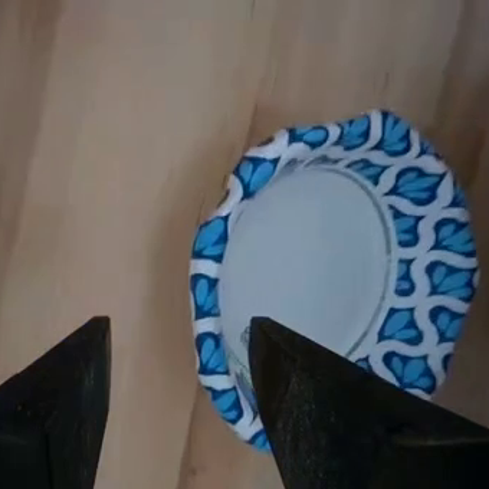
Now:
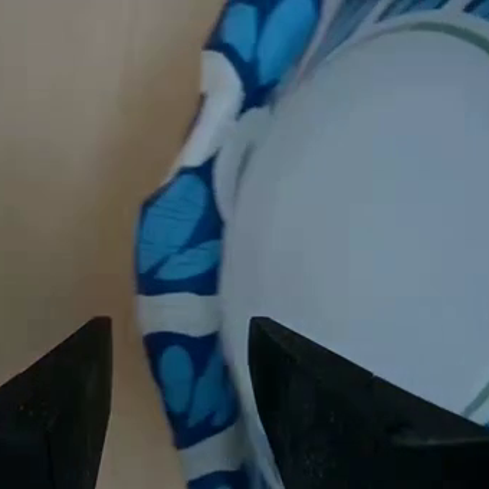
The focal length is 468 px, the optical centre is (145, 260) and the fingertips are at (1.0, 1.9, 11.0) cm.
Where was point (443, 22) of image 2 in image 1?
[337, 169]
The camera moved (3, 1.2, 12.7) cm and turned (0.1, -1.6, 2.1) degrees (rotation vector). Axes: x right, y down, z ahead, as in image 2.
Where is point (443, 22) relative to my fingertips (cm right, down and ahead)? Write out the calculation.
In image 1: (337, 169)
Lens distortion: small
Corrected for the turn = (337, 169) rotated by (-0.1, 1.6, -2.1) degrees = (349, 161)
Parallax in y = 161 - 22 = 139 px
Pixels from centre = 161 - 260 = -99 px
Depth = (focal length * move down - pixels from centre * move ahead) / parallax = (468 * 1.2 - (-99) * 12.7) / 139 = (561.6 - (-1257.3)) / 139 = 1818.9 / 139 = 13.1 cm
Right of the camera ≈ 8.5 cm
Down from the camera ≈ -6.8 cm
From the fingertips = (right, down, depth) - fingertips = (8.5, -6.8, 13.1) - (1.0, 1.9, 11.0) = (7.5, -8.7, 2.1) cm
Between the fingers? no
